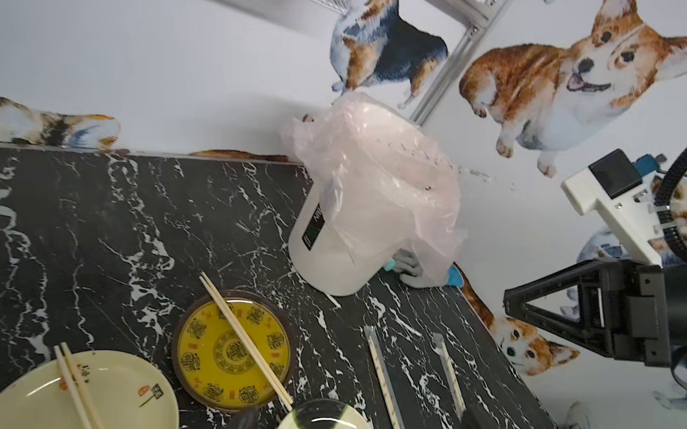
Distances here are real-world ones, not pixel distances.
### So how far is the spot at pixel column 624, row 194 from the spot at pixel column 108, row 416? Roughly is fine.
48 cm.

### I need to know which of the spot at pixel column 108, row 416 and the spot at pixel column 507, row 270 is farther from the camera.
The spot at pixel column 507, row 270.

### What's the depth to the spot at pixel column 213, row 405? Roughly is fine.
36 cm.

### is the spot at pixel column 624, row 194 closer than 50 cm to the camera
Answer yes or no.
Yes.

### Of the two, the spot at pixel column 660, row 298 and the spot at pixel column 144, row 16, which is closest to the camera?
The spot at pixel column 660, row 298.

### Find the distance between the spot at pixel column 536, row 392 and the spot at pixel column 660, row 298. Roughly is fine.
62 cm.

### How far back from the lens is the spot at pixel column 536, row 392? Roughly is fine.
70 cm.

### What distance is there between the spot at pixel column 507, row 270 and the spot at pixel column 213, row 405? Roughly is fine.
65 cm.

